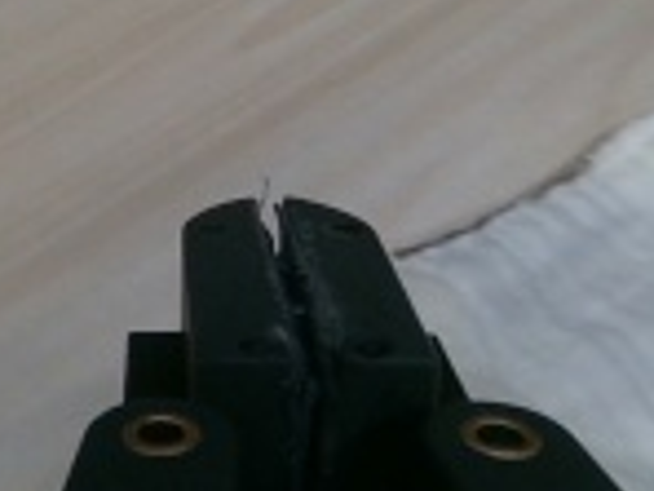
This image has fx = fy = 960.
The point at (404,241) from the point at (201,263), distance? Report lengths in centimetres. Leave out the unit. 9.0
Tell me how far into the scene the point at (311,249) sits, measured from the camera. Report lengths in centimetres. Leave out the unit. 10.1
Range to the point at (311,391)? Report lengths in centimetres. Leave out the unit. 8.5
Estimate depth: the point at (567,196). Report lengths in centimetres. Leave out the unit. 19.3
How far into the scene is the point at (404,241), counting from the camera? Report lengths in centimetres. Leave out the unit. 18.4
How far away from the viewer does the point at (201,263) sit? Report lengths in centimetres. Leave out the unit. 9.9
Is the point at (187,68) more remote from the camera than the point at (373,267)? yes
